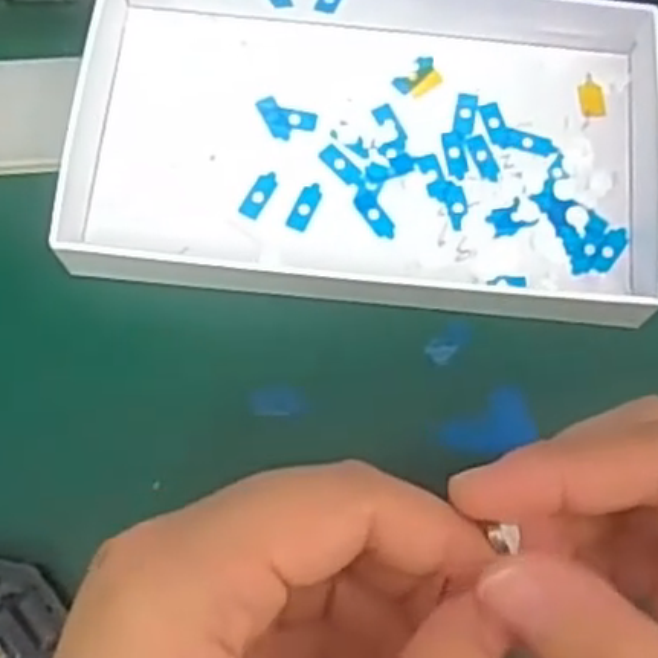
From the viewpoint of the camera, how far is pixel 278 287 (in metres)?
0.315

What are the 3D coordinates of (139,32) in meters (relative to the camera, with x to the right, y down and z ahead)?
(-0.063, -0.098, 0.332)

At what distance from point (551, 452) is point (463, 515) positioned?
2.1 cm

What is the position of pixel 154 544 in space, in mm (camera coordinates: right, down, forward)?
(-30, 37, 182)

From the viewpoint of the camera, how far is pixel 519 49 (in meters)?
0.332

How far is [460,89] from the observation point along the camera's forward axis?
32.8cm

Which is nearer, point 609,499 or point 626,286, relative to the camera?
point 609,499

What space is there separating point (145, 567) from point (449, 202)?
174mm

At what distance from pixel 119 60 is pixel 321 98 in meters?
0.067

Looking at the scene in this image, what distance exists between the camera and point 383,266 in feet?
1.028

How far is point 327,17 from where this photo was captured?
1.075 feet

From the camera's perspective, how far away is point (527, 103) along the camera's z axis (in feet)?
1.072

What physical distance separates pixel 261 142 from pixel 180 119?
27 mm

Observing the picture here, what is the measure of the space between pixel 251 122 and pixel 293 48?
0.100 ft

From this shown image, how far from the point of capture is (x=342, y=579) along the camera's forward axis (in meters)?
0.221

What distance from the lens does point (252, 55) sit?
1.090 feet

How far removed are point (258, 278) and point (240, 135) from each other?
0.048 metres

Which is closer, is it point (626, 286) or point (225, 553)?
point (225, 553)

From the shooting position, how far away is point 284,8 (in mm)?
325

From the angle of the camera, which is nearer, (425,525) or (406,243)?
(425,525)

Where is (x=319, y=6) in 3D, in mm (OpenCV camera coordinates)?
(-3, -104, 324)
